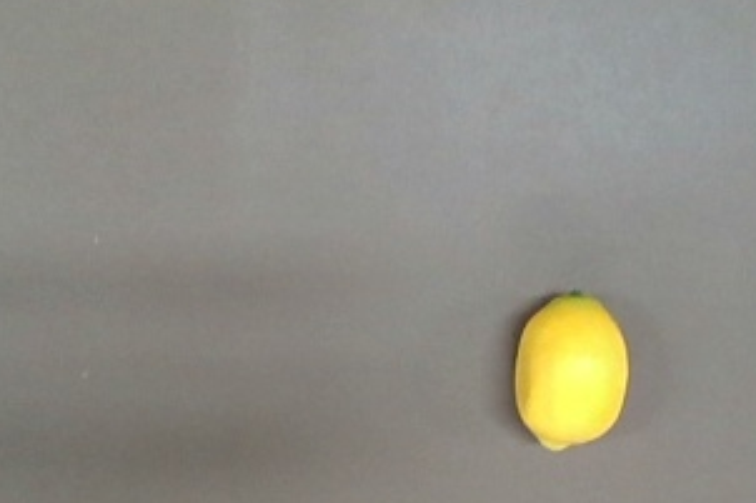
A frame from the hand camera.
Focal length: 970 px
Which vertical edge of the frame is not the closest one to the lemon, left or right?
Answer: Left.
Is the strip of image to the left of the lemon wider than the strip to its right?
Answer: Yes.
